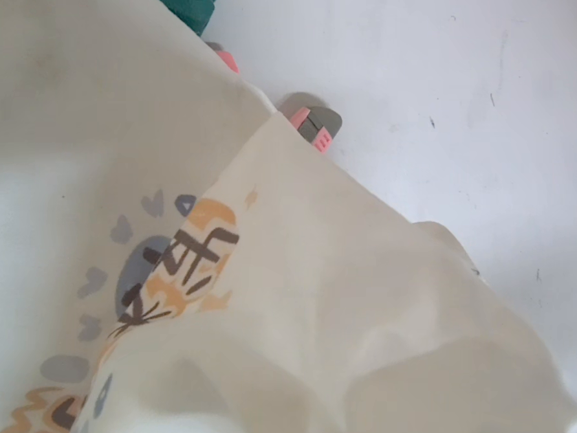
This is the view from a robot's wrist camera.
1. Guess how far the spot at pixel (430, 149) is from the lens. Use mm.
392 mm
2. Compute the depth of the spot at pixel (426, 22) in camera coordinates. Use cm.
39.1 cm
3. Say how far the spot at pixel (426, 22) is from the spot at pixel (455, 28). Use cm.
4.2 cm
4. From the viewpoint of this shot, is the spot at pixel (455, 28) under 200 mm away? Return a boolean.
False
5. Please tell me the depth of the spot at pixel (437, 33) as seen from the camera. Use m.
0.399 m
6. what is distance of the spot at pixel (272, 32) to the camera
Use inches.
12.1 in
